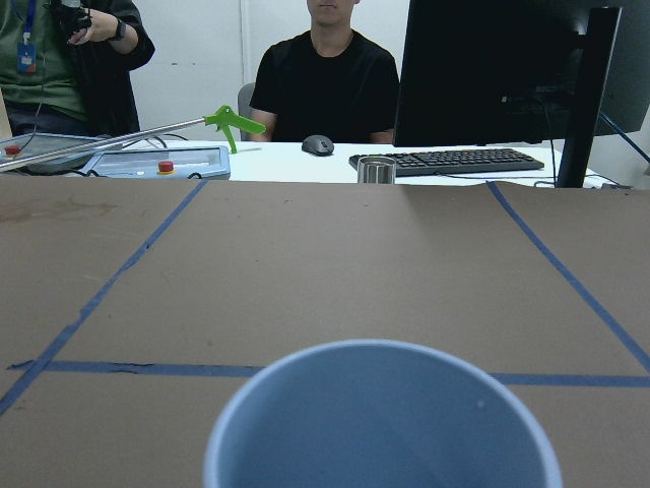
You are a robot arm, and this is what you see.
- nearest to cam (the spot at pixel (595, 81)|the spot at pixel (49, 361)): The spot at pixel (49, 361).
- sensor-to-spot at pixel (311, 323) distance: 35.1 cm.
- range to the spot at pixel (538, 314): 36.9 cm.
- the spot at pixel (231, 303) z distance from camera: 37.4 cm.
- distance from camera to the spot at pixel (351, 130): 148.7 cm.
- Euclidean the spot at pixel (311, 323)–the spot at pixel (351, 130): 121.3 cm.
